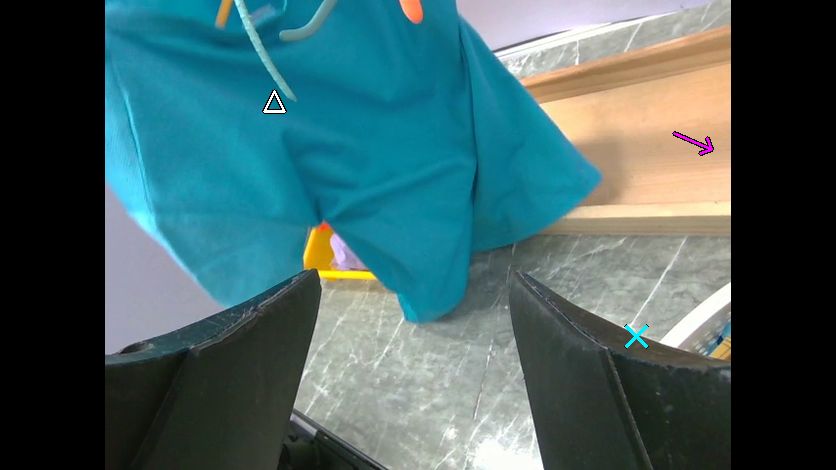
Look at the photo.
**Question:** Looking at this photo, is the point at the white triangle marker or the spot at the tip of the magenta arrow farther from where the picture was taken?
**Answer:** spot at the tip of the magenta arrow

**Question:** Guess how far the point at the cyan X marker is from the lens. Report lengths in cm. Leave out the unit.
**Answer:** 8.4

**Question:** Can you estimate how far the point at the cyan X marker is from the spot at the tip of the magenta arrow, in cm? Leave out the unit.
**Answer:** 46.1

